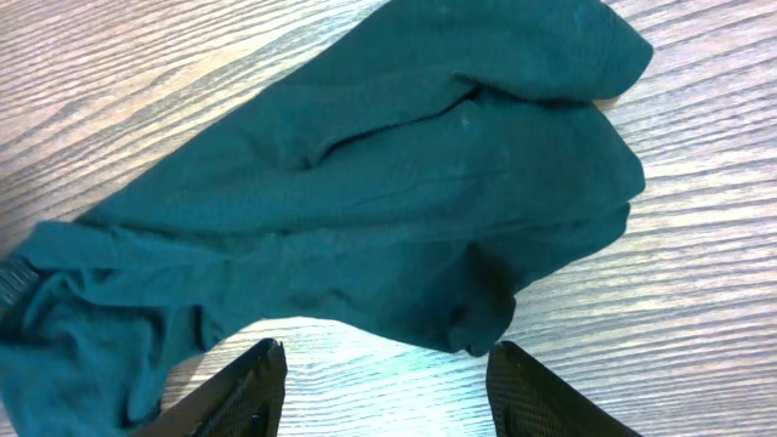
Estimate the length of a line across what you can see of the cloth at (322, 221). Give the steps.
Physical size ≈ 15.5 cm
Endpoints: (247, 103), (398, 340)
Apparent size = sqrt((398 - 247)^2 + (340 - 103)^2) = 281 px
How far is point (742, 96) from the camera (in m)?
0.186
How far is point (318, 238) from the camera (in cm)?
21.4
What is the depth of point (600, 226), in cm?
19.2
